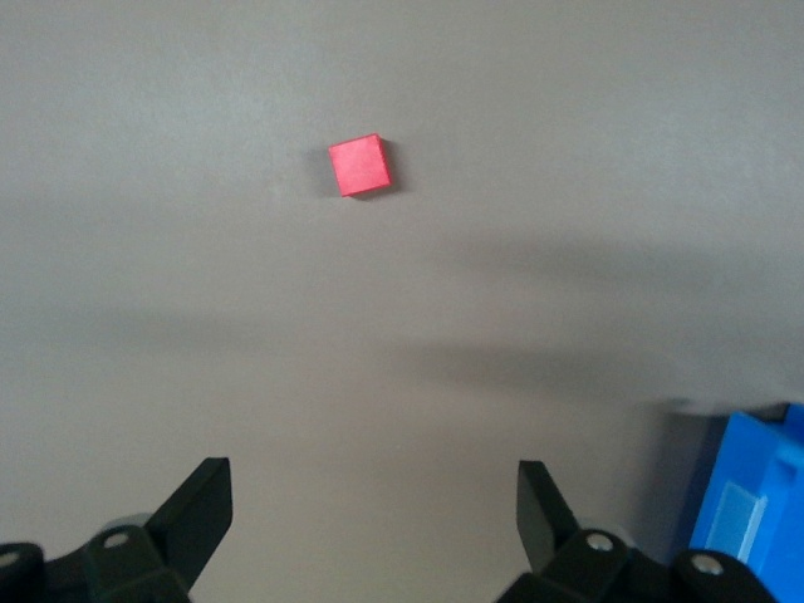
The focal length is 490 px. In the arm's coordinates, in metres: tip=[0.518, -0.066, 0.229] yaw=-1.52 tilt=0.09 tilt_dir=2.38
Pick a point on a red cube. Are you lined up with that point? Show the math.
Red cube: pixel (358, 160)
Where the gripper would land: (407, 358)
Offset right in the picture ≈ -0.025 m
Offset up in the picture ≈ 0.131 m
Picture right, in the arm's axes = (cos(yaw), sin(yaw)) = (cos(-1.52), sin(-1.52)) = (0.051, -0.999)
Picture up, in the arm's axes = (-sin(yaw), cos(yaw)) = (0.999, 0.051)
Move = offset right × picture right + offset up × picture up = -0.025 × (0.051, -0.999) + 0.131 × (0.999, 0.051) = (0.130, 0.032) m
Target = tip + move = (0.518, -0.066) + (0.130, 0.032) = (0.648, -0.034) m
Distance to move = √(0.130² + 0.032²) = 0.134 m
Lined up (within 0.02 m)? 0.134 ≥ 0.02, so no
